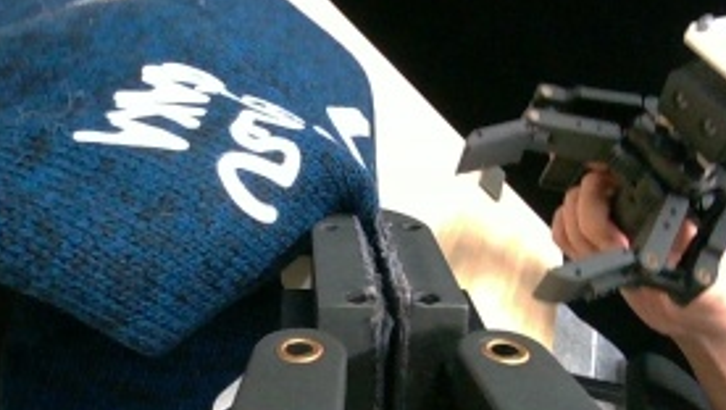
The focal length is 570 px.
**Question:** If I'm looking through this camera, how far away is the spot at pixel (430, 290)? Roughly is fine.
**Answer:** It's about 9 cm away.

**Question:** From where the camera sits, does the spot at pixel (274, 119) lie nearer than the spot at pixel (398, 350)? Yes or no?
**Answer:** no

**Question:** Which object has the greater depth, the spot at pixel (569, 30) or the spot at pixel (264, 159)?
**Answer:** The spot at pixel (569, 30), it's more distant.

**Question:** How far back from the lens is the spot at pixel (511, 64)? Roughly is fine.
**Answer:** Its depth is about 122 cm.

**Question:** what is distance of the spot at pixel (582, 122) to the camera
Roughly is fine.
**Answer:** Estimated at 31 cm.

